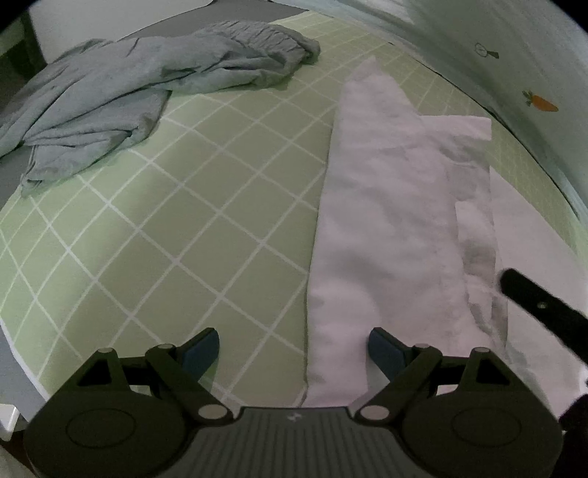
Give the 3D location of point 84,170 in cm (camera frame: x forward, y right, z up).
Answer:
(17.2, -18.7, 8.4)

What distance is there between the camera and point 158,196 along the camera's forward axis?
7.17 inches

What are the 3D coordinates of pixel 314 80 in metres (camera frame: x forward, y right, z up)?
(0.266, 0.014, 0.216)

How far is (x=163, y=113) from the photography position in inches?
8.20

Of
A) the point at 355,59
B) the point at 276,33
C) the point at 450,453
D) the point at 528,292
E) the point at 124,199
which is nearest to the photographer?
the point at 450,453

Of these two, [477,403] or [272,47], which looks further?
[272,47]

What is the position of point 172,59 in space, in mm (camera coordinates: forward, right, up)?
(189, -125, 203)

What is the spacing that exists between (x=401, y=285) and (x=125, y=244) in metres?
0.191

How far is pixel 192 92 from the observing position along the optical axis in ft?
0.727

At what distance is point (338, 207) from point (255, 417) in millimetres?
161

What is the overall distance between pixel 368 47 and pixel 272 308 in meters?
0.440

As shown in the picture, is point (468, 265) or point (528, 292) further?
point (468, 265)

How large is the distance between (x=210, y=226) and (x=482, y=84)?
20.21 inches

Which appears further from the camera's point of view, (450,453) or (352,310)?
(352,310)

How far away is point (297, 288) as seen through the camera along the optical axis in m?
0.183

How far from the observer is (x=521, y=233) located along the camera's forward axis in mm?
253

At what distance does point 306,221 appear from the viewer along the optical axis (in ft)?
0.659

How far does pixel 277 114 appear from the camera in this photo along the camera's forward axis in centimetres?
23.4

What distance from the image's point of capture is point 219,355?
0.158 meters

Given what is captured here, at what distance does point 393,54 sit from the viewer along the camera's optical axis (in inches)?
13.64

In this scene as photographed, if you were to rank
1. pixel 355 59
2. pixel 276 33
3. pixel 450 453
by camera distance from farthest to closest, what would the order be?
pixel 355 59 > pixel 276 33 > pixel 450 453

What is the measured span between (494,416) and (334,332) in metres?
0.118

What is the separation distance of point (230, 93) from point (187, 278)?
193mm
